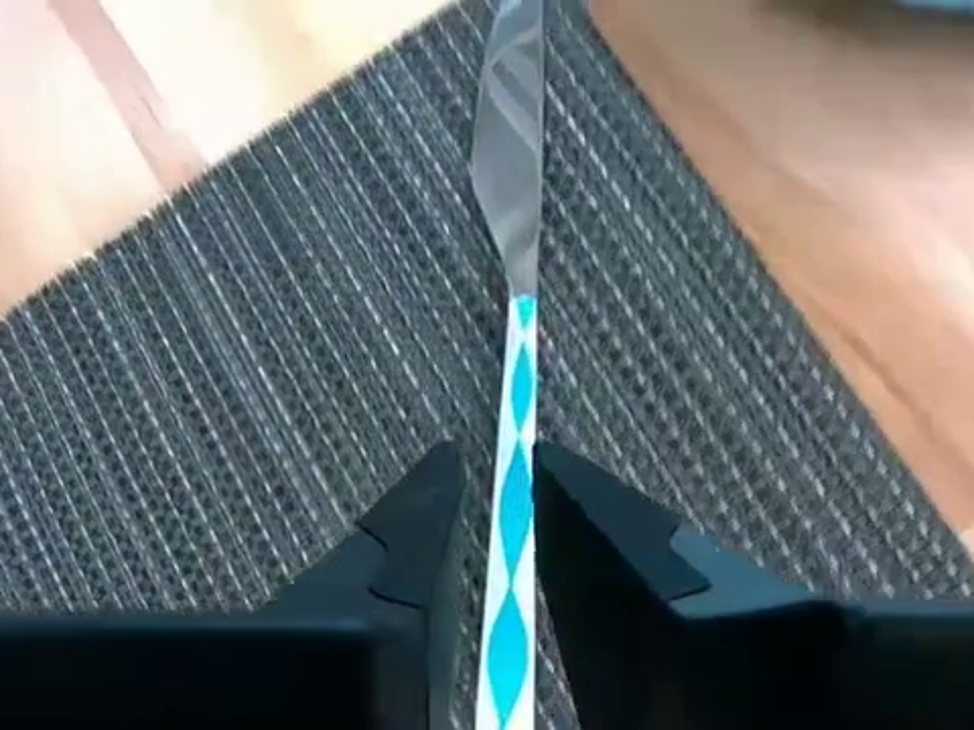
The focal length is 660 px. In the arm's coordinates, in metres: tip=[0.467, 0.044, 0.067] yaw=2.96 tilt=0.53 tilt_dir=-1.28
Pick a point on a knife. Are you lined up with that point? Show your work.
Knife: at (514, 386)
Spot straight below the gripper: (556, 461)
Gap right in the picture ≈ -0.011 m
Gap up in the picture ≈ 0.019 m
Picture right, in the arm's axes = (cos(yaw), sin(yaw)) = (cos(2.96), sin(2.96)) = (-0.984, 0.181)
Picture up, in the arm's axes = (-sin(yaw), cos(yaw)) = (-0.181, -0.984)
Move = gap right × picture right + gap up × picture up = -0.011 × (-0.984, 0.181) + 0.019 × (-0.181, -0.984) = (0.007, -0.021) m
New position = tip + move = (0.467, 0.044) + (0.007, -0.021) = (0.474, 0.023) m
Length of the move = √(0.007² + (-0.021)²) = 0.022 m
Lined up (within 0.02 m)? 0.022 ≥ 0.02, so no
